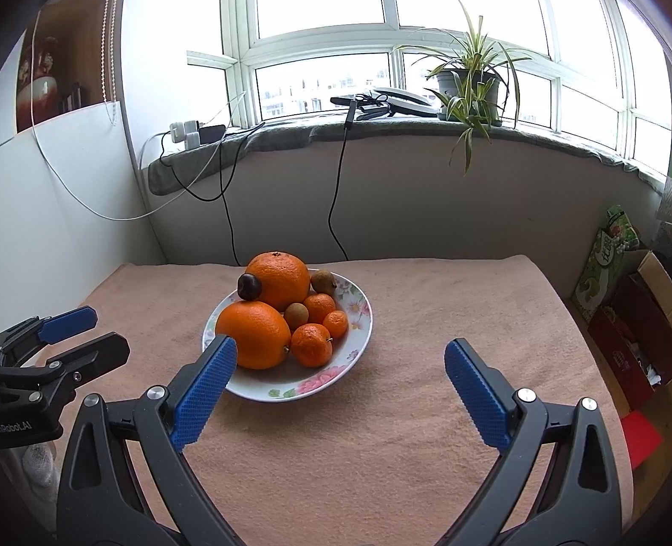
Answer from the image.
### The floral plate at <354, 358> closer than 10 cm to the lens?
Nope.

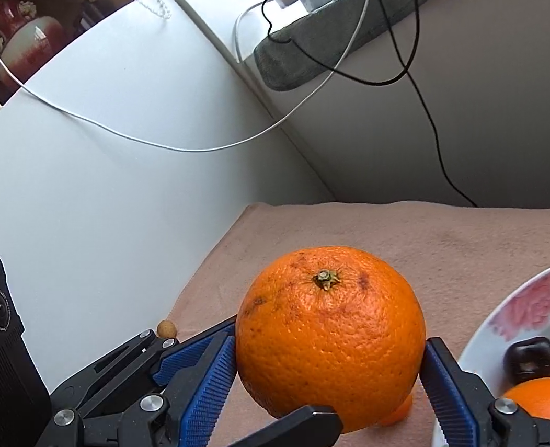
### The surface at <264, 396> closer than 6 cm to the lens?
Nope.

